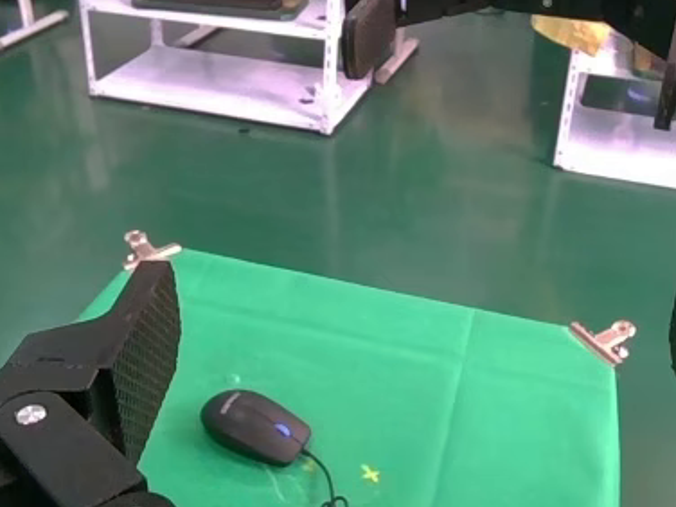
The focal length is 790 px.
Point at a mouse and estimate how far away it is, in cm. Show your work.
Location: (256, 428)
Opposite edges: (208, 403), (302, 450)
Size in pixels = sqrt((302 - 208)^2 + (450 - 403)^2) = 105 px
Physical size: about 9.5 cm
Distance = focal length * physical size / size in pixels = 790 * 9.5 / 105 = 71.5 cm
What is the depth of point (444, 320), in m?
0.860
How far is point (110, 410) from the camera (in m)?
0.122
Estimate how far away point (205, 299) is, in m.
0.868
